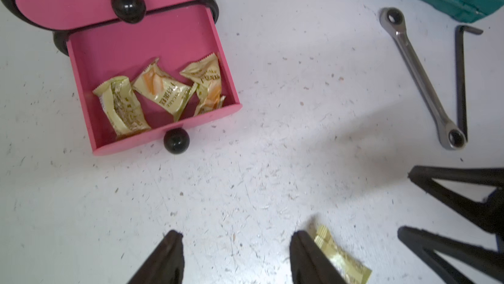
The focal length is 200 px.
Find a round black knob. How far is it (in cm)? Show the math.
Position in the image: (176, 138)
Edge pixels: (164, 143), (189, 139)
Size in the image = sqrt((189 - 164)^2 + (143 - 139)^2) = 25 px
Physical size: about 3.0 cm
Depth = focal length * physical size / size in the image = 200 * 3.0 / 25 = 24.0 cm
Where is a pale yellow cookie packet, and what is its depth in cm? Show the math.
Position in the image: (120, 102)
Edge pixels: (108, 80), (133, 134)
Size in the image = sqrt((133 - 108)^2 + (134 - 80)^2) = 60 px
Physical size: about 6.6 cm
Depth = focal length * physical size / size in the image = 200 * 6.6 / 60 = 22.0 cm
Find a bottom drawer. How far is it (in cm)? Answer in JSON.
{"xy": [114, 49], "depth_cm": 27.2}
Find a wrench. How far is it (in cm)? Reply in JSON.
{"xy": [451, 137], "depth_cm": 30.5}
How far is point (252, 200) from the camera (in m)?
0.262
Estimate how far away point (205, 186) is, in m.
0.260
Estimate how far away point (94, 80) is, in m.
0.256
